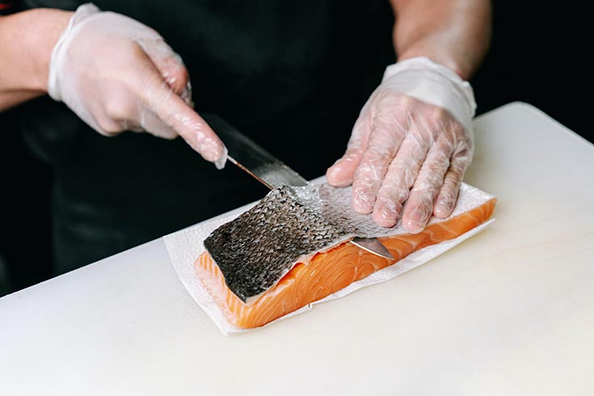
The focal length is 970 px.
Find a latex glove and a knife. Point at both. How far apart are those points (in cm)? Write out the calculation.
Latex glove: pixel (127, 81), depth ≈ 75.1 cm
Knife: pixel (272, 171), depth ≈ 74.5 cm
Offset in the image plane ≈ 13.3 cm
Depth offset = 75.1 - 74.5 = 0.6 cm
Total distance = √(offset in the image plane² + depth offset²) = √(13.3² + 0.6²) = 13.3 cm
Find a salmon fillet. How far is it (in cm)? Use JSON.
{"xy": [325, 271], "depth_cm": 68.5}
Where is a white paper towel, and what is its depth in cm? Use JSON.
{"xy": [197, 233], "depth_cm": 73.1}
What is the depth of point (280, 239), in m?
0.680
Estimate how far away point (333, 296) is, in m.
0.700
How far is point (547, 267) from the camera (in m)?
0.718
